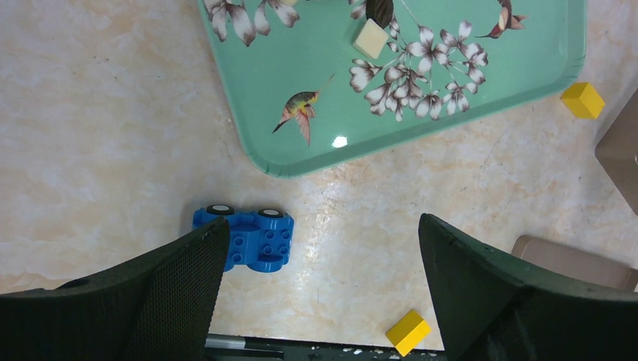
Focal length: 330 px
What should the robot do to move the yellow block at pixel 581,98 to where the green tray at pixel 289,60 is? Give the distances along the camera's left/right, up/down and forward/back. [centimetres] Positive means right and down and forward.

-36.8, -0.5, -11.5

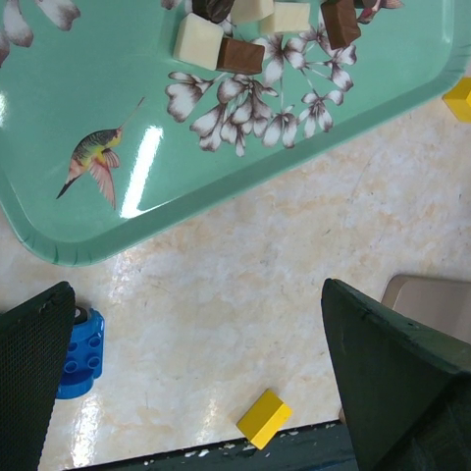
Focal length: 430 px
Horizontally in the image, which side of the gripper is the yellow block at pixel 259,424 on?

right

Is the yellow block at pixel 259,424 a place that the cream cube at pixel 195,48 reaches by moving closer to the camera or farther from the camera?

farther

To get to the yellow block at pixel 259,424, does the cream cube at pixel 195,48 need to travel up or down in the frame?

down

